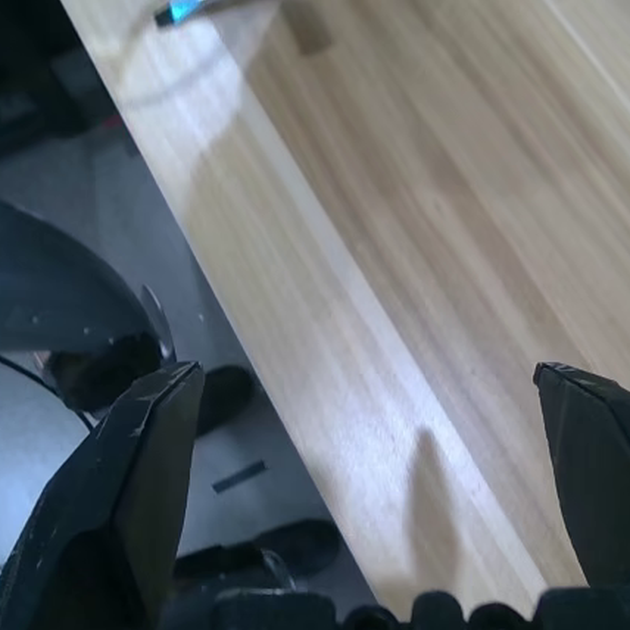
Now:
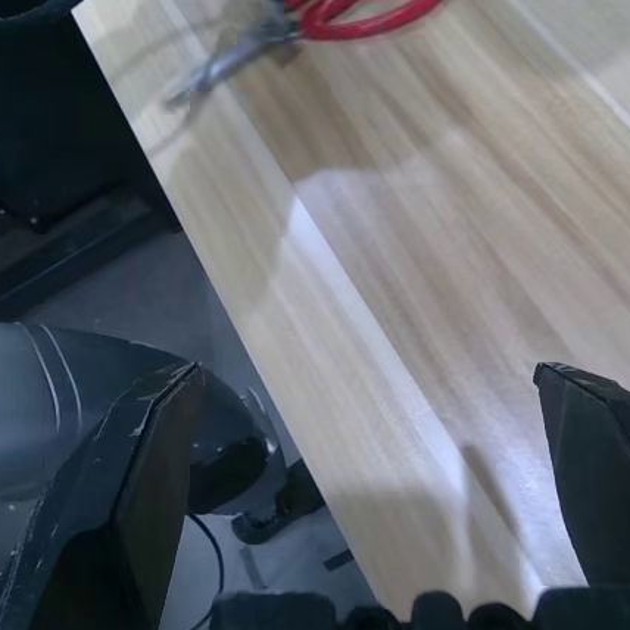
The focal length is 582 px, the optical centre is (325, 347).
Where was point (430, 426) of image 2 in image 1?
[342, 258]
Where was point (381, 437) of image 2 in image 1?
[293, 268]
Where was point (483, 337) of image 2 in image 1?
[397, 179]
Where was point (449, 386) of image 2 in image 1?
[362, 222]
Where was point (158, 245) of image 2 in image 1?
[45, 151]
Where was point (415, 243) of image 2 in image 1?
[335, 86]
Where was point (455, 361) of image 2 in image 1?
[369, 199]
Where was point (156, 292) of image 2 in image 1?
[40, 201]
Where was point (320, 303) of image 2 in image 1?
[235, 138]
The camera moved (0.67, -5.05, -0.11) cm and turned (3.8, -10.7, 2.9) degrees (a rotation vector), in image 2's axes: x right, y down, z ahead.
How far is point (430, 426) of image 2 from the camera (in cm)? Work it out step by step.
Same point in image 1: (342, 258)
Lens distortion: small
With the camera's turn undone = (342, 258) rotated by (-3.8, 10.7, -2.9) degrees = (448, 292)
Parallax in y = 292 - 426 = -134 px
Pixels from centre = 292 - 347 = -55 px
Depth = (focal length × move down - pixels from centre × move ahead) / parallax = (582 × (-5.05) - (-55) × (-0.11)) / (-134) = (-2939.1 - 6.05) / (-134) = -2945.15 / (-134) = 22.0 cm
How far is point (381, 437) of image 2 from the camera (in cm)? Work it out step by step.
Same point in image 1: (293, 268)
Lens distortion: small
With the camera's turn undone = (293, 268) rotated by (-3.8, 10.7, -2.9) degrees = (399, 306)
Parallax in y = 306 - 437 = -131 px
Pixels from centre = 306 - 347 = -41 px
Depth = (focal length × move down - pixels from centre × move ahead) / parallax = (582 × (-5.05) - (-41) × (-0.11)) / (-131) = (-2939.1 - 4.51) / (-131) = -2943.61 / (-131) = 22.5 cm
